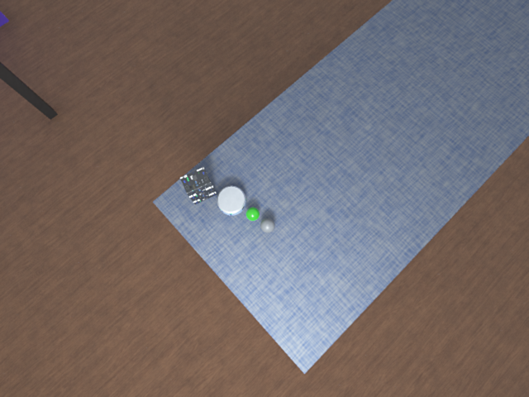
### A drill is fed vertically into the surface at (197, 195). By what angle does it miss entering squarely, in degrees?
Approx. 90 deg

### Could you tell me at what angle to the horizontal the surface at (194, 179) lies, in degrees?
Approx. 0 deg

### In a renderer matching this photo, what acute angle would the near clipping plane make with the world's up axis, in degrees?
Approx. 74 deg

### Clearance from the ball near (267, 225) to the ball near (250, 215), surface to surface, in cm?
Approx. 1.5 cm

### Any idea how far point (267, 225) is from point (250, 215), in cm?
Approx. 5.7 cm

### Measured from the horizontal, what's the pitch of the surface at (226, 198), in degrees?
Approx. 0 deg

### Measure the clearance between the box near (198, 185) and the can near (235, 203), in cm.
Approx. 1.1 cm

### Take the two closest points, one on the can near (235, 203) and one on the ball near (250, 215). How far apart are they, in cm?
Approx. 1.4 cm

